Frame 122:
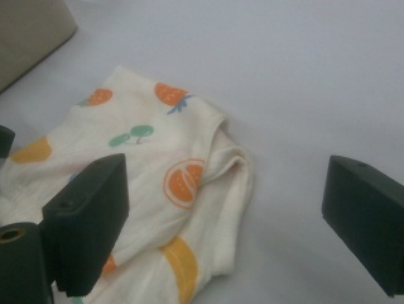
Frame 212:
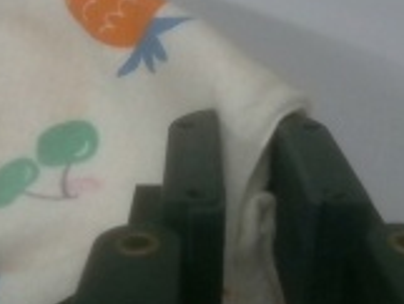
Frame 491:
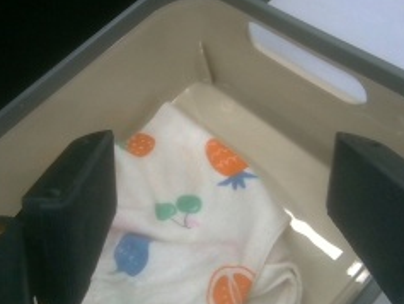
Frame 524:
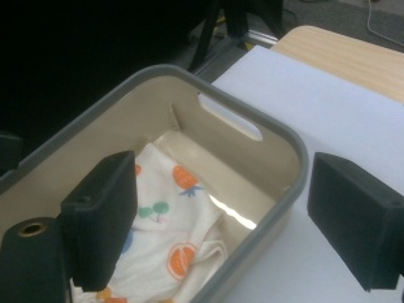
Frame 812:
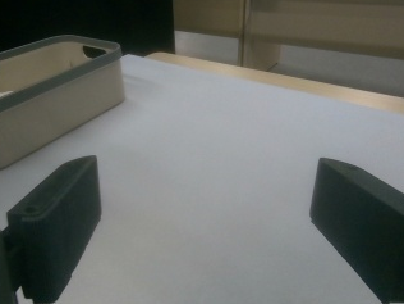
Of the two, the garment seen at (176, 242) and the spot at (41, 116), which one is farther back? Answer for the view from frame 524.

spot at (41, 116)

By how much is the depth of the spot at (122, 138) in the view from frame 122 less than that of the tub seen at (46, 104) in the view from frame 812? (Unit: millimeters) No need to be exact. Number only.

159

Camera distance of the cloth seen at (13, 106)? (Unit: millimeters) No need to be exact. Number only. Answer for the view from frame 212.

136

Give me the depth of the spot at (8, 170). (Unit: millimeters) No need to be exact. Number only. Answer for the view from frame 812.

336

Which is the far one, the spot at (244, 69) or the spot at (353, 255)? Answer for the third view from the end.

spot at (244, 69)

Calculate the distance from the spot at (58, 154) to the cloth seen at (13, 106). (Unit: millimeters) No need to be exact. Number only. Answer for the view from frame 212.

23

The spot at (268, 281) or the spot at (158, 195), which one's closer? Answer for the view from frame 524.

spot at (268, 281)

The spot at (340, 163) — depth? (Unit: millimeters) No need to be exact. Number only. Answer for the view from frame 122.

86

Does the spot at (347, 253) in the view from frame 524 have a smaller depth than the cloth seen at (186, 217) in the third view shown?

yes

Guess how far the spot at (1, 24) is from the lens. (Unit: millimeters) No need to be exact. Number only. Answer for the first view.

256

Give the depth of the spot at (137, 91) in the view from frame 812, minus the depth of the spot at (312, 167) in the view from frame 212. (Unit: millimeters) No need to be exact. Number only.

420

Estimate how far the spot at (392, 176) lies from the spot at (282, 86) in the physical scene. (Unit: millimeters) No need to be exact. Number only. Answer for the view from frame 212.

81

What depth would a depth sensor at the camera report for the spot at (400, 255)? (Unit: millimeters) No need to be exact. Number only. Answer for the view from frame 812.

64

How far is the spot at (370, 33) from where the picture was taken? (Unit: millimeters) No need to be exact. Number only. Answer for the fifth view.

1405

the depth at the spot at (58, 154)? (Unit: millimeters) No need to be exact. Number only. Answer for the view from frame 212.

123

